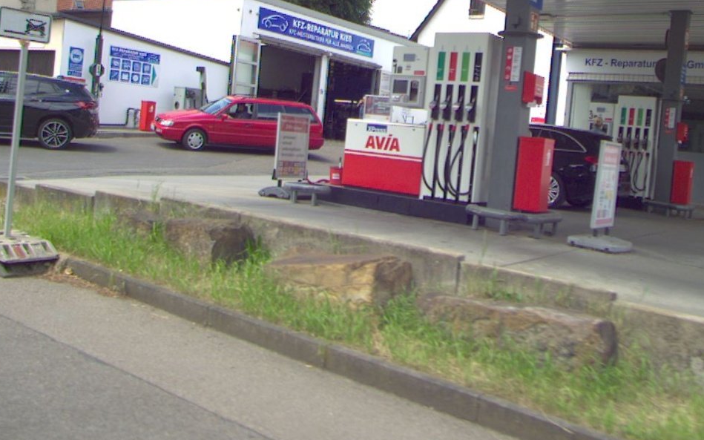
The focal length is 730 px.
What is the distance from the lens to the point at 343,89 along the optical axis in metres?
35.4

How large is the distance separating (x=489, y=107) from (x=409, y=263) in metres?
4.26

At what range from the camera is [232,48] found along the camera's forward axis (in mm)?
24364

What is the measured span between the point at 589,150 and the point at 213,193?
20.8 ft

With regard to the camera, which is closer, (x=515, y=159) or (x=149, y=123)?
(x=515, y=159)

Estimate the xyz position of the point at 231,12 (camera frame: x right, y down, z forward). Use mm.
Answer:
(-4018, -6732, 24347)

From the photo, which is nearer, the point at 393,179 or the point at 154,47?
the point at 393,179

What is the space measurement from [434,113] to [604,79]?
11.5 meters

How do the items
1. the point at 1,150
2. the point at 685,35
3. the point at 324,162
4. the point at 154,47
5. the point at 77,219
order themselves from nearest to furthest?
the point at 77,219
the point at 685,35
the point at 1,150
the point at 324,162
the point at 154,47

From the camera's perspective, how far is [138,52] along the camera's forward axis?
21324 mm

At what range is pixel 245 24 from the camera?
24164 mm

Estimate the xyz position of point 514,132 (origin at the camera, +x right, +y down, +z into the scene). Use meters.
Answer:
(1.87, -0.97, 8.27)

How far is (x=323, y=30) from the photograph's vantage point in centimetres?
2723

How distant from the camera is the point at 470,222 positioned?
332 inches

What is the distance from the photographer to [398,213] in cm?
903

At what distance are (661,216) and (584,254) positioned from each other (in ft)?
23.7

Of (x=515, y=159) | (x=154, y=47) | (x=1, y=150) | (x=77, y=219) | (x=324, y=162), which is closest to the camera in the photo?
(x=77, y=219)

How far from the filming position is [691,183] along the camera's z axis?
13921 millimetres

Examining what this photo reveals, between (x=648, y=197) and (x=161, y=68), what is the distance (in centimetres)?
1447

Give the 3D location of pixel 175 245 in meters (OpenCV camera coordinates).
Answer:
(-1.35, 0.18, 5.76)

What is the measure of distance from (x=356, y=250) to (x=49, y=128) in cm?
1275

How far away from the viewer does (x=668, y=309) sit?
17.1 feet

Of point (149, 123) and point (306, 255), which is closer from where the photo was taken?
point (306, 255)
